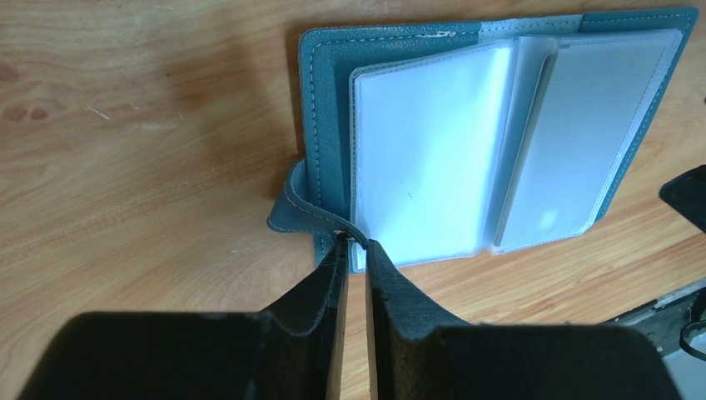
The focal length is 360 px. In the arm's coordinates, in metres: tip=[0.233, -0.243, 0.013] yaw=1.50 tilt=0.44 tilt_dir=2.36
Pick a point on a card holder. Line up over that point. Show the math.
Card holder: pixel (315, 204)
Going straight down, the gripper lands at: (351, 235)
Offset right in the picture ≈ -0.017 m
Offset up in the picture ≈ 0.023 m
Picture right, in the arm's axes = (cos(yaw), sin(yaw)) = (cos(1.50), sin(1.50)) = (0.071, 0.997)
Picture up, in the arm's axes = (-sin(yaw), cos(yaw)) = (-0.997, 0.071)
Move = offset right * picture right + offset up * picture up = -0.017 * (0.071, 0.997) + 0.023 * (-0.997, 0.071) = (-0.024, -0.015) m
Target = tip + move = (0.233, -0.243) + (-0.024, -0.015) = (0.209, -0.258) m
Length of the move = sqrt((-0.024)^2 + (-0.015)^2) = 0.028 m
Lined up before moving (within 0.02 m)? 0.028 >= 0.02, so no
